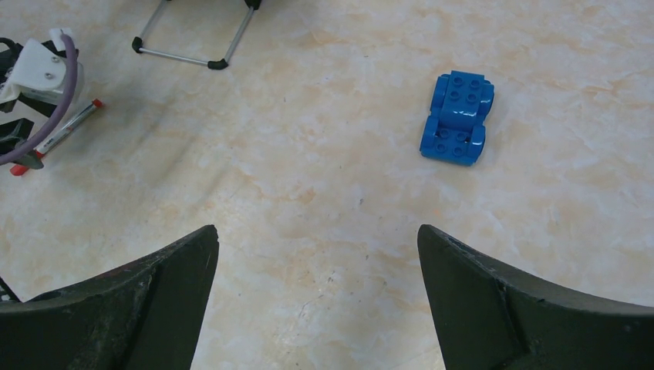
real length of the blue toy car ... 9.0 centimeters
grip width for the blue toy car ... 5.1 centimeters
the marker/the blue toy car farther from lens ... the marker
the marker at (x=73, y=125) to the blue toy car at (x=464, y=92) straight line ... 48.5 centimeters
